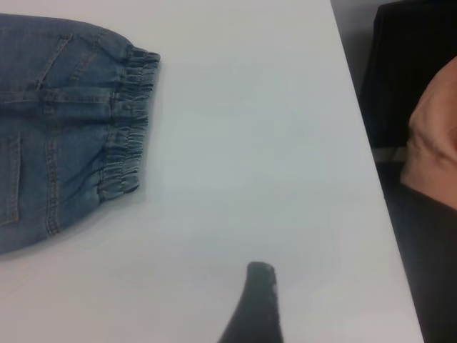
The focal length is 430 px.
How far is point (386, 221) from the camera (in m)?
0.428
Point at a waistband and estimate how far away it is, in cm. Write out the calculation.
Pixel: (128, 121)
Edge pixels: (112, 123), (145, 128)
Span in pixels = sqrt((145 - 112)^2 + (128 - 123)^2) = 33 px
Physical span ≈ 3.9 cm
Distance = focal length * physical span / span in pixels = 430 * 3.9 / 33 = 50.8 cm
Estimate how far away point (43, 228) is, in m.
0.431
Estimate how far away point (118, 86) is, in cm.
51.3
